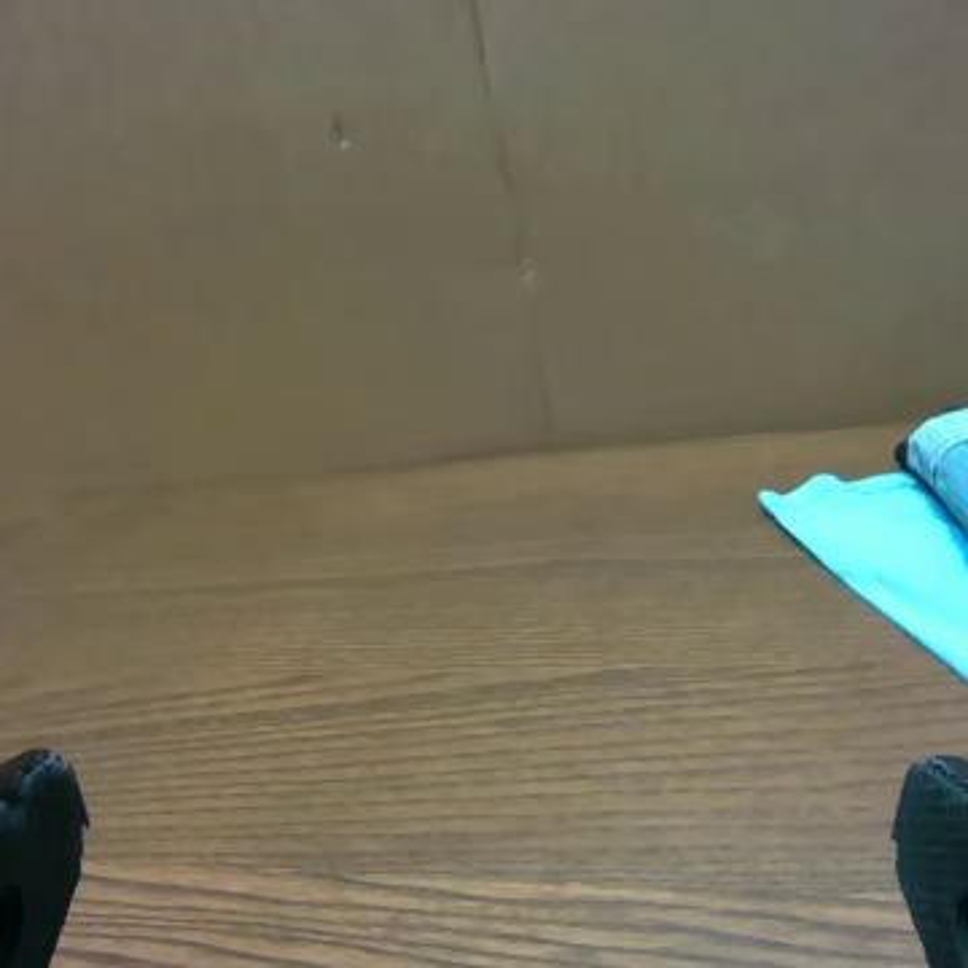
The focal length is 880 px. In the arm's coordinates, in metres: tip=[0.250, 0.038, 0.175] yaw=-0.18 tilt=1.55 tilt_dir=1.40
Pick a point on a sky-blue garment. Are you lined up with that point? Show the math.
Sky-blue garment: pixel (875, 525)
Going straight down, the gripper lands: below the image
Gap right in the image ≈ 0.175 m
Gap up in the image ≈ 0.340 m
Image right, in the arm's axes = (cos(yaw), sin(yaw)) = (cos(-0.18), sin(-0.18)) = (0.984, -0.179)
Image up, in the arm's axes = (-sin(yaw), cos(yaw)) = (0.179, 0.984)
Move = gap right × image right + gap up × image up = 0.175 × (0.984, -0.179) + 0.340 × (0.179, 0.984) = (0.233, 0.303) m
New position = tip + move = (0.250, 0.038) + (0.233, 0.303) = (0.483, 0.341) m
Length of the move = √(0.233² + 0.303²) = 0.382 m
Lined up (within 0.02 m)? 0.382 ≥ 0.02, so no
